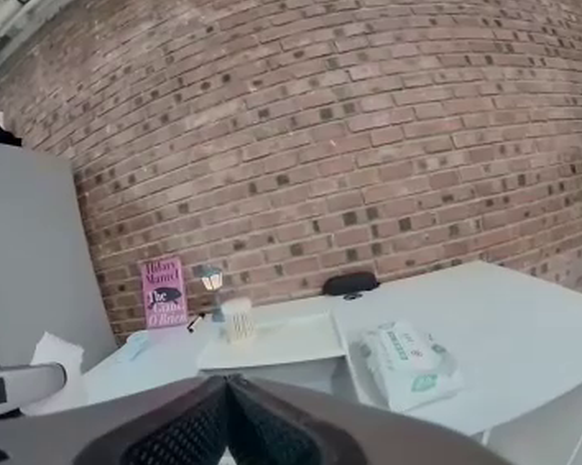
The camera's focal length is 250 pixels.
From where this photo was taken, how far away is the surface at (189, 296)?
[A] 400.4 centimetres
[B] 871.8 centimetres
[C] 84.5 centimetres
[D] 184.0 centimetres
[C]

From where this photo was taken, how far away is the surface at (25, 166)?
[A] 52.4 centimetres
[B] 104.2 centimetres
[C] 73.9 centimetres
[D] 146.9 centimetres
[A]

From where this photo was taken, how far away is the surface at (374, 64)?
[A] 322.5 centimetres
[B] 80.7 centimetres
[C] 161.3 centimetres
[B]

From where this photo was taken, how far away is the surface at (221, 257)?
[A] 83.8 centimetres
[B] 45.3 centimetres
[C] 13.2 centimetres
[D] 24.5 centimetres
[A]

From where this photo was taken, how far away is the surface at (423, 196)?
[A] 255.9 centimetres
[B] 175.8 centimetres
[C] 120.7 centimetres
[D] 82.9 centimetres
[D]

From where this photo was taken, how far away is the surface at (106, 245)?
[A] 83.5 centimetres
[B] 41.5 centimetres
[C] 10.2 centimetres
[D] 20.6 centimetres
[A]

